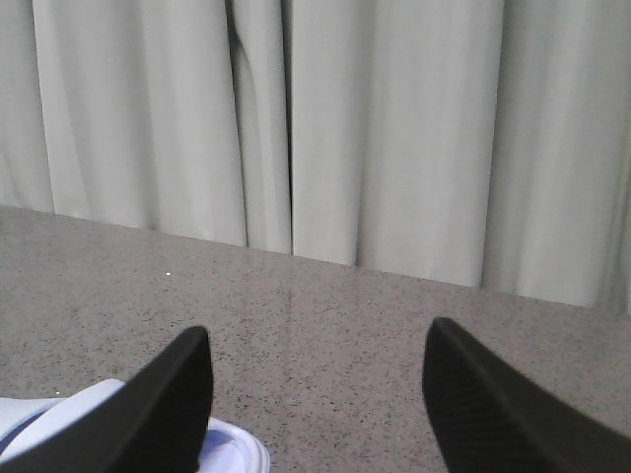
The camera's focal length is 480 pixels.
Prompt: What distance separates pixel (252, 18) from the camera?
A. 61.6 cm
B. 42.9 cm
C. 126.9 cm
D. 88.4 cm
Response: A

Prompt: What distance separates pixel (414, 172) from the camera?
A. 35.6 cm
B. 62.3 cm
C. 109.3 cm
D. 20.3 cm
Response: B

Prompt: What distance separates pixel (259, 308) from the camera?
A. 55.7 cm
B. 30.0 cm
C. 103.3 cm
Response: A

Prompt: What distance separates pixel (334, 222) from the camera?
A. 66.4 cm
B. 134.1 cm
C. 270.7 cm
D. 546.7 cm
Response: A

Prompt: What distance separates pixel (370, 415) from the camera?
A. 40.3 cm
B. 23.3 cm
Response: A

